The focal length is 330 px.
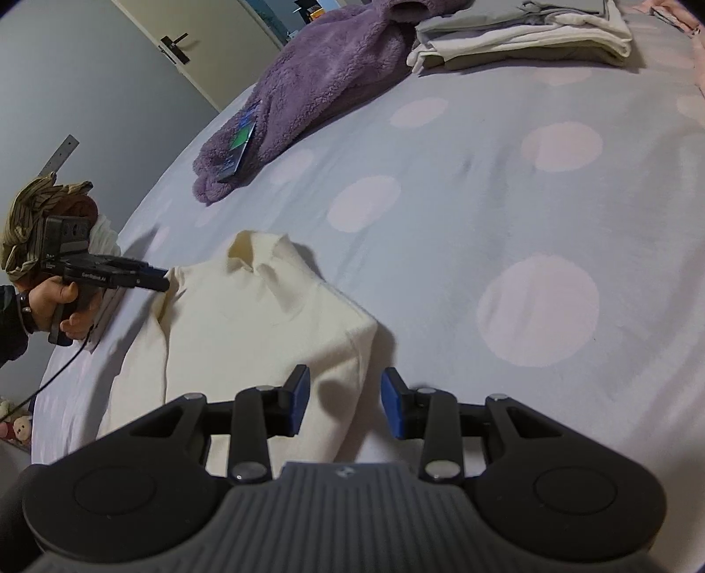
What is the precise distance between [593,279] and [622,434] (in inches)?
3.19

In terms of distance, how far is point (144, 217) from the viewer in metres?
0.818

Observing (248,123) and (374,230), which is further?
(248,123)

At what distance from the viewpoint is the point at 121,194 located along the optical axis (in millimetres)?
1496

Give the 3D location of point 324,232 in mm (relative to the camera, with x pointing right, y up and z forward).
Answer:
(-24, 55, 278)

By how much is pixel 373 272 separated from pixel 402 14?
0.392 meters

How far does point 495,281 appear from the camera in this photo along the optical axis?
172 mm

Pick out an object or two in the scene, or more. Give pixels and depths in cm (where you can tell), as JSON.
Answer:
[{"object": "door", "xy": [176, 44], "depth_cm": 142.0}, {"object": "sweater", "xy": [264, 326]}]

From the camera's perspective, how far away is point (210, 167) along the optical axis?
0.497m

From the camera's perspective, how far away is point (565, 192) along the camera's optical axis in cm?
17.4

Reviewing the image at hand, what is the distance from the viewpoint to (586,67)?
0.222 metres

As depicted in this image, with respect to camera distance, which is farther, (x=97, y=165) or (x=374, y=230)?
(x=97, y=165)

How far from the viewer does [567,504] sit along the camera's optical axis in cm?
4.1

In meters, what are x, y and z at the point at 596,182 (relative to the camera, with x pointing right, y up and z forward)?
(0.159, 0.075, 0.164)

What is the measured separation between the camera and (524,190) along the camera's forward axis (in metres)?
0.193

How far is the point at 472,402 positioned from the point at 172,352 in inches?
10.22

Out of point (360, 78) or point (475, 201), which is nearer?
point (475, 201)

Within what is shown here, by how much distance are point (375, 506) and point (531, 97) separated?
0.339m
